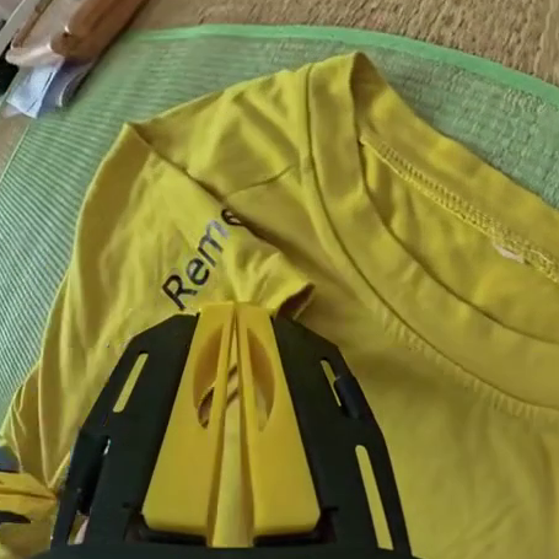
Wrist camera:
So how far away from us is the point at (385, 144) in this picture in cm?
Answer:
21.2 centimeters
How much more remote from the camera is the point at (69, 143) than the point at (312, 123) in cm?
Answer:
17.6 centimeters
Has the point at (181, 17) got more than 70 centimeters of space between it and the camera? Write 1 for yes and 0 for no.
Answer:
0
